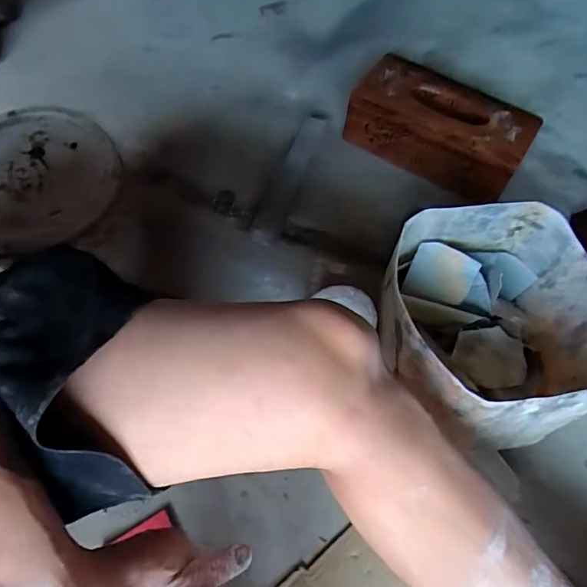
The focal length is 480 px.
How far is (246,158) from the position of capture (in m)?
0.769

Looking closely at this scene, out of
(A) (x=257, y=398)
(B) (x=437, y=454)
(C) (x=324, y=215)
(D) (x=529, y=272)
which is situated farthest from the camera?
(C) (x=324, y=215)

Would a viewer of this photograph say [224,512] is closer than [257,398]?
No

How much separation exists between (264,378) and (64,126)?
1.366 ft

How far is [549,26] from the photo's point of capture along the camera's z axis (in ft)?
2.819

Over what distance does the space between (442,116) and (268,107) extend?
30.2 centimetres

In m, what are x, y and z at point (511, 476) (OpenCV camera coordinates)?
(0.236, 0.198, 0.523)

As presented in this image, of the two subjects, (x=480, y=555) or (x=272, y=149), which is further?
(x=272, y=149)

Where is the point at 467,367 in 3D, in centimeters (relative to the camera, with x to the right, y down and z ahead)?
(18.0, 7.6, 49.6)

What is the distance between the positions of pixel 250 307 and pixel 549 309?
37.7cm

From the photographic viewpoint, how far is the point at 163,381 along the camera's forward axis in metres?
0.308

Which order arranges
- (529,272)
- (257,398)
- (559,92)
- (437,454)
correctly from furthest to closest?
(559,92) → (529,272) → (437,454) → (257,398)

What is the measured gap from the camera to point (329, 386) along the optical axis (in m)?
0.311

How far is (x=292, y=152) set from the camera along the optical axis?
708 millimetres

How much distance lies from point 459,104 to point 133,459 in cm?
61.7

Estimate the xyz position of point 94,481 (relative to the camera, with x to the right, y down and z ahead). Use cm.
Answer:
(-12.9, 12.2, 31.8)

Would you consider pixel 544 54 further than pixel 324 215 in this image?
Yes

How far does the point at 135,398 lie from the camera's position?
309 mm

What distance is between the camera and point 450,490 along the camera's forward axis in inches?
13.84

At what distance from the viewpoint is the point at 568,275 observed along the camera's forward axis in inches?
19.76

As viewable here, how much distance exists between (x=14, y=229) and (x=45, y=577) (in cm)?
34.1

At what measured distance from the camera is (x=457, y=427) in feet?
1.448

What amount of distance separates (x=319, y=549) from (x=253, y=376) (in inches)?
11.84
